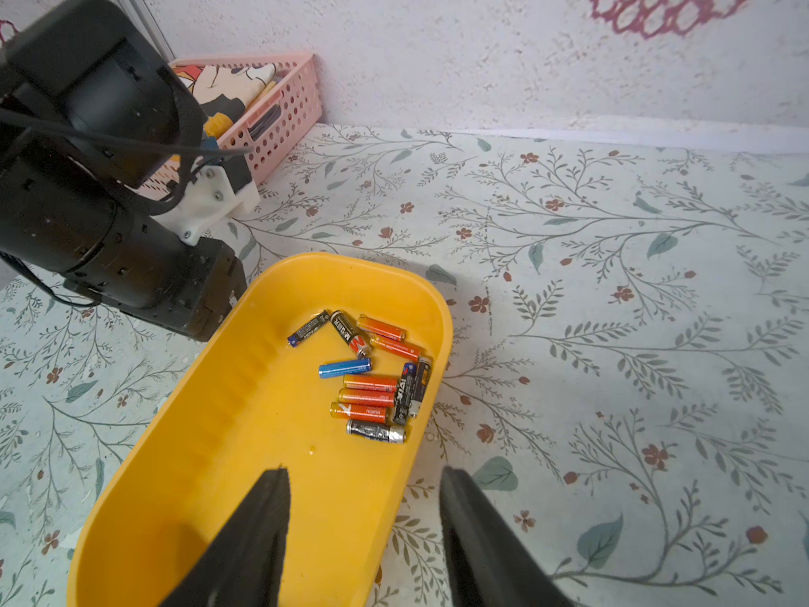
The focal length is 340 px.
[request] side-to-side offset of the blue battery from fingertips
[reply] Left: 1.4 cm.
